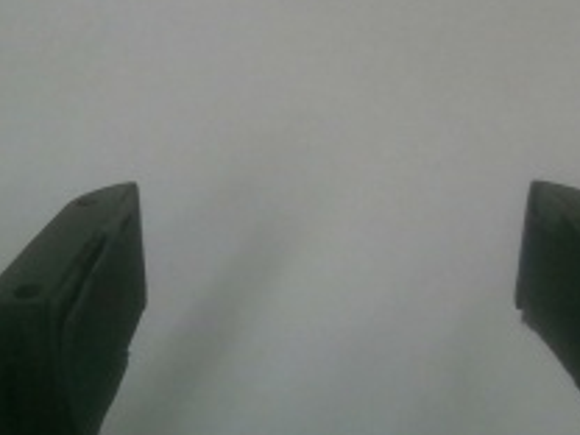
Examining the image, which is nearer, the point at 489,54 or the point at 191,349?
the point at 191,349

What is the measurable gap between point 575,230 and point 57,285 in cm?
7.0

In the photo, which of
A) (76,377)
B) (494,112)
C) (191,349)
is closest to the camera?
(76,377)

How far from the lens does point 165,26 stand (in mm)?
188

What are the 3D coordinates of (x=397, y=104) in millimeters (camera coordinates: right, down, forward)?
(35, -37, 196)

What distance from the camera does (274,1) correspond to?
200 mm

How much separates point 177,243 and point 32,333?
0.10 m

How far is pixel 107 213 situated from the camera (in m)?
0.09

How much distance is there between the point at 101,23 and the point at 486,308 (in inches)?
5.65

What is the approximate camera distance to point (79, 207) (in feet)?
0.30

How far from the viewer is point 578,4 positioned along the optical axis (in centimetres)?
23.1

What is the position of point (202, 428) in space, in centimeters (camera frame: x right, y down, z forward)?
(-2.1, 5.1, 14.9)

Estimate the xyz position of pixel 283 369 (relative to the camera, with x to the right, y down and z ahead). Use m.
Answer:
(-0.002, 0.039, 0.158)

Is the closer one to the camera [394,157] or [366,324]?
[366,324]

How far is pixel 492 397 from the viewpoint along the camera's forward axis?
0.550 feet

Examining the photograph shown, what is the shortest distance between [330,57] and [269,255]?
7.2cm

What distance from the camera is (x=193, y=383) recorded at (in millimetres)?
152

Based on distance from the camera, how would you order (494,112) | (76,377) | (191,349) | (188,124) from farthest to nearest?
1. (494,112)
2. (188,124)
3. (191,349)
4. (76,377)

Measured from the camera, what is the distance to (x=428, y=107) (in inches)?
7.80

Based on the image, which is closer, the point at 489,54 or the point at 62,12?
the point at 62,12

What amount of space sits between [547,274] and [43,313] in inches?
2.82

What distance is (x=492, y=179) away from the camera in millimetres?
193

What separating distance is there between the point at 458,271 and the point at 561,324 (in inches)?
3.53
